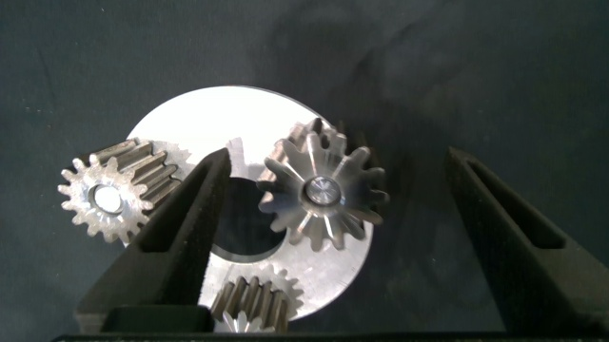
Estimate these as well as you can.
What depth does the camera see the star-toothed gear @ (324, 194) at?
0.110 meters
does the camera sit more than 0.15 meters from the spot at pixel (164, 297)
no
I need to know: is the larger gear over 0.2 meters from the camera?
no
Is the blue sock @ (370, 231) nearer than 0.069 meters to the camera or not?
not in this picture
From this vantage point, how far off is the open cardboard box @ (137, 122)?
open cardboard box not visible
